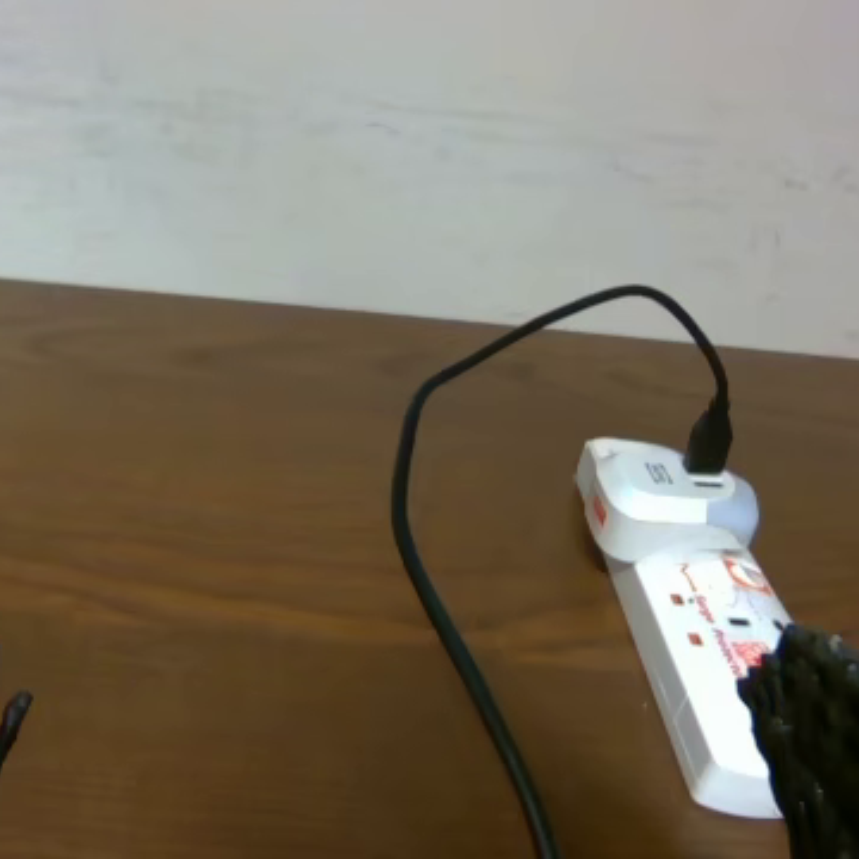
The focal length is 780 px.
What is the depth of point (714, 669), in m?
0.291
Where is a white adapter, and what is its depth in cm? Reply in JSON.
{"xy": [669, 516], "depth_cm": 32.9}
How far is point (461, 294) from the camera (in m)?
0.596
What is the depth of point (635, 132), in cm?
53.0
